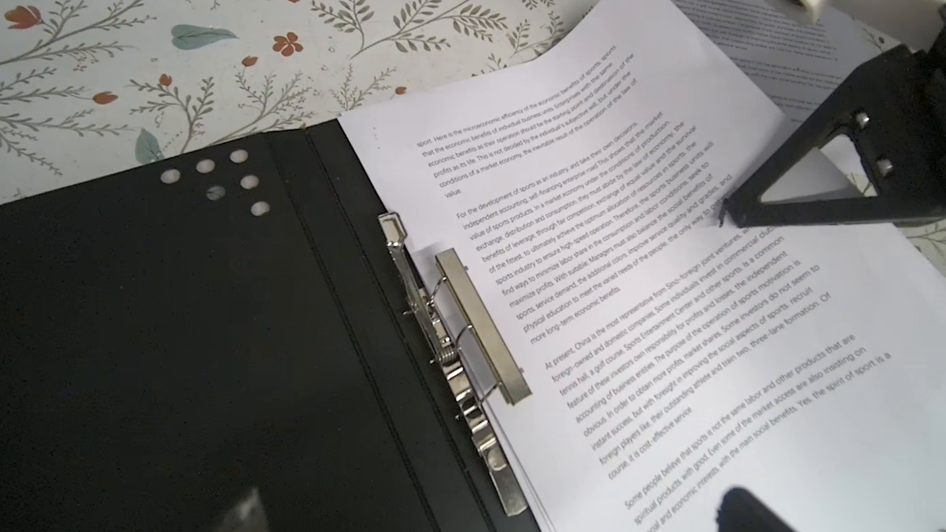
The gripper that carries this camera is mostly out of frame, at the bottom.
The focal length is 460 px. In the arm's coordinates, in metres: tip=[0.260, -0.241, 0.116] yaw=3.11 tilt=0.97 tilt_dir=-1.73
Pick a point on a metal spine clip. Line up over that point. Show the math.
Metal spine clip: at (443, 346)
Where the gripper would land: (439, 518)
Gap right in the image ≈ -0.002 m
Gap up in the image ≈ 0.063 m
Image right, in the arm's axes = (cos(yaw), sin(yaw)) = (cos(3.11), sin(3.11)) = (-1.000, 0.032)
Image up, in the arm's axes = (-sin(yaw), cos(yaw)) = (-0.032, -1.000)
Move = gap right × image right + gap up × image up = -0.002 × (-1.000, 0.032) + 0.063 × (-0.032, -1.000) = (0.000, -0.063) m
New position = tip + move = (0.260, -0.241) + (0.000, -0.063) = (0.260, -0.304) m
Length of the move = √(0.000² + (-0.063)²) = 0.063 m
Lined up already (within 0.02 m)? 0.063 ≥ 0.02, so no
